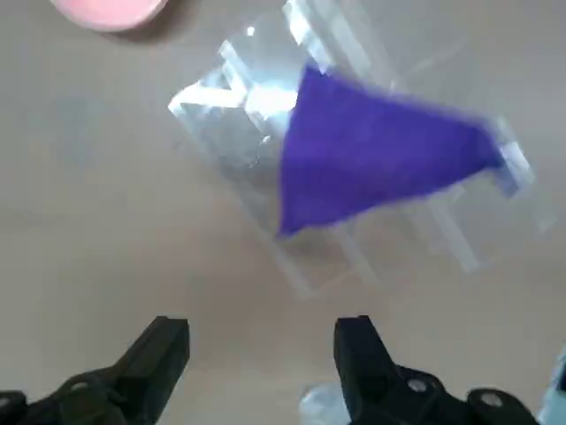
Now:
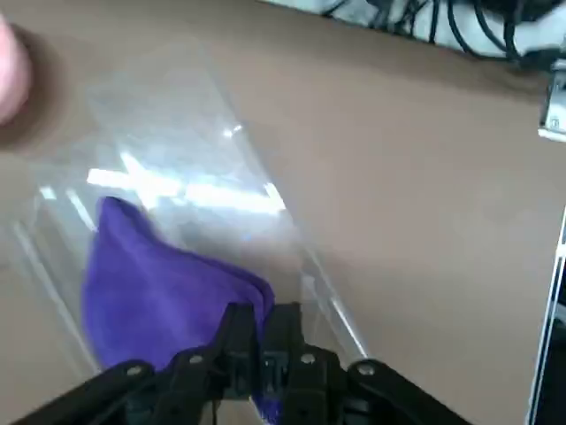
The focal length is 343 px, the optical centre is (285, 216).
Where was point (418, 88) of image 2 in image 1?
out of view
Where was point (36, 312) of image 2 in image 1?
[212, 177]
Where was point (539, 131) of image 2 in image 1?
out of view
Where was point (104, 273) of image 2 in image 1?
[307, 124]
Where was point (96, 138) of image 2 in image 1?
[240, 16]
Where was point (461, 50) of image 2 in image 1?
out of view
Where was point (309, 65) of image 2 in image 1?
out of view
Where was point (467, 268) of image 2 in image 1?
out of view
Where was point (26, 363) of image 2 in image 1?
[211, 216]
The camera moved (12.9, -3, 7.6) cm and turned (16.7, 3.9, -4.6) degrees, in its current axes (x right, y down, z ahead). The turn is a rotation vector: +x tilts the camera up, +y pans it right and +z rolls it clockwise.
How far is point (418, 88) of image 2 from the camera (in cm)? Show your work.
In image 1: out of view, so can't triangulate
Estimated depth: about 37.5 cm
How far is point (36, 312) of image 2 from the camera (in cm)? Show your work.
In image 1: (212, 177)
Lens distortion: small
Without the rotation = (212, 177) rotated by (-16.7, -3.9, 4.6) degrees = (186, 271)
Disparity in x = 186 - 36 = 150 px
Pixels from centre = 186 - 285 = -99 px
Depth = (focal length * move right - pixels from centre * move ahead) / disparity = (343 * 12.9 - (-99) * 7.6) / 150 = (4424.7 - (-752.4)) / 150 = 5177.1 / 150 = 34.5 cm
